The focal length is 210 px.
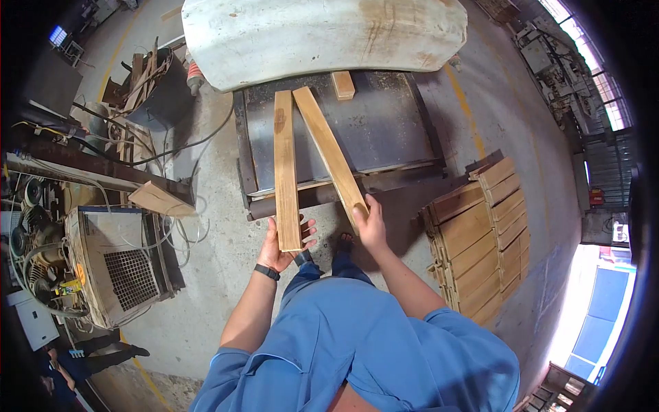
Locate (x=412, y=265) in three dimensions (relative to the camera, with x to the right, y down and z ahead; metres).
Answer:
(0.708, 0.379, 1.538)

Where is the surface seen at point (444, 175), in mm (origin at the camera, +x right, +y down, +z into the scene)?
(458, -159, 693)

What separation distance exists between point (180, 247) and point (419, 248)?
6.242 ft

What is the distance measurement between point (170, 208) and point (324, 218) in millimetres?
1059

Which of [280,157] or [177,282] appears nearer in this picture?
[280,157]

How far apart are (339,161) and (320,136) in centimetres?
9.2

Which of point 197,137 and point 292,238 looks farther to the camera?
point 197,137

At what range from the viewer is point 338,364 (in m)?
0.225

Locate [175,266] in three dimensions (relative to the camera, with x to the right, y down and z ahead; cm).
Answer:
(-114.7, 38.5, 131.1)

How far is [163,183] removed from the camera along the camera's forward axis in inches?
39.00

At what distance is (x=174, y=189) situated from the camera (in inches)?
45.09

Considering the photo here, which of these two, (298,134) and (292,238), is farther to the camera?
(298,134)

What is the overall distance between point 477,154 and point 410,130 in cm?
160.8

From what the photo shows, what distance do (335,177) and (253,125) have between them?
0.314m

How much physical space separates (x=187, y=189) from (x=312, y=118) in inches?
50.26

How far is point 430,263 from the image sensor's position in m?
1.562

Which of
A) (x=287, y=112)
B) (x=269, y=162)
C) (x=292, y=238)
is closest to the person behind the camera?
(x=292, y=238)

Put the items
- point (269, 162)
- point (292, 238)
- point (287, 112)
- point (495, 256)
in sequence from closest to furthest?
1. point (292, 238)
2. point (287, 112)
3. point (269, 162)
4. point (495, 256)

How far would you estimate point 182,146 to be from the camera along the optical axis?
53.52 inches

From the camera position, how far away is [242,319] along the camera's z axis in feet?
1.294

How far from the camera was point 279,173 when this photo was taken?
0.512 metres

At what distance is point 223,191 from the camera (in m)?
1.374

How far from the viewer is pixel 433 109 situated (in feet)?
4.955
